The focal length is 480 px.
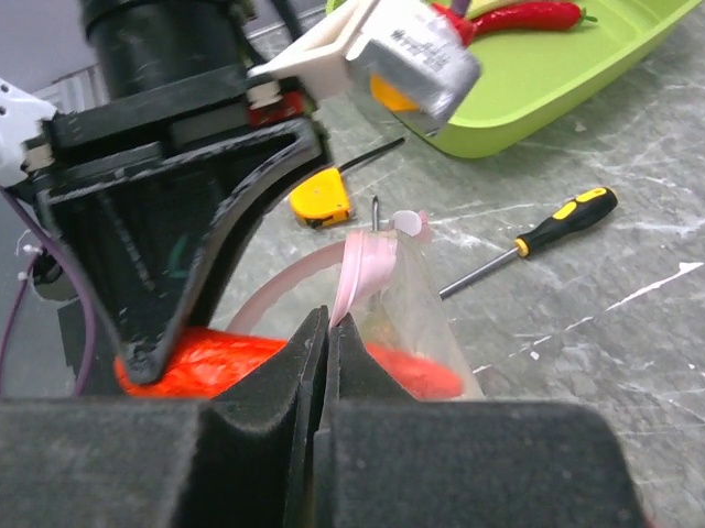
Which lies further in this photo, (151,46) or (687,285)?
(687,285)

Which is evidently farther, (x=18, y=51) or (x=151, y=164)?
(x=18, y=51)

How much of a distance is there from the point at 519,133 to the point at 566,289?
6.17 inches

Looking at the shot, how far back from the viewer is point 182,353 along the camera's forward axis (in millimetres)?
192

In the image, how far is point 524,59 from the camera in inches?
21.71

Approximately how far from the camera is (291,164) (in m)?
0.166

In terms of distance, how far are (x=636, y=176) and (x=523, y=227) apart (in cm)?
12.7

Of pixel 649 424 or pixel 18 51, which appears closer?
pixel 649 424

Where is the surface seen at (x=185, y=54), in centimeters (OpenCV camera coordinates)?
(-6.0, -7.5, 16.9)

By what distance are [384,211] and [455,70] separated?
1.080ft

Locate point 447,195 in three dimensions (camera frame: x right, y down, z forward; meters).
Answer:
(0.096, -0.070, 0.484)

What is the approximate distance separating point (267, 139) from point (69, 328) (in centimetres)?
40.0

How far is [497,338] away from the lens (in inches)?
16.25

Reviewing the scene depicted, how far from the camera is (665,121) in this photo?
0.495 metres

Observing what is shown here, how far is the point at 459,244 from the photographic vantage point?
0.457 m

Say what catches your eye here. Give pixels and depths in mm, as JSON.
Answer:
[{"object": "pink strip", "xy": [366, 262], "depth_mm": 138}, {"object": "screwdriver", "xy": [556, 226], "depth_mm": 431}]

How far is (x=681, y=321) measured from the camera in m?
0.401

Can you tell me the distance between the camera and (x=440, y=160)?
50.5 centimetres
